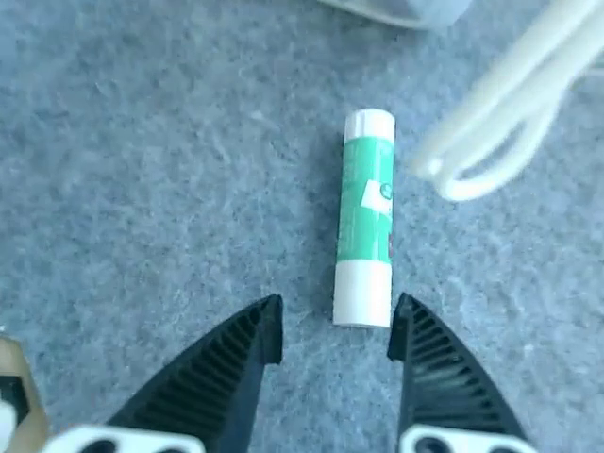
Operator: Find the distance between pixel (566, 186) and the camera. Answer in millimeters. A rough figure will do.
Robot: 174
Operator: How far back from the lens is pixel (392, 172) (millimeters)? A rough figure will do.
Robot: 163
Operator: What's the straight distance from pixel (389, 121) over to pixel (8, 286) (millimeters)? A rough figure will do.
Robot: 158
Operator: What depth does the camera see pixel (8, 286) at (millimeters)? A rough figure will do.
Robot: 160
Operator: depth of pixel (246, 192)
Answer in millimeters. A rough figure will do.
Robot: 172
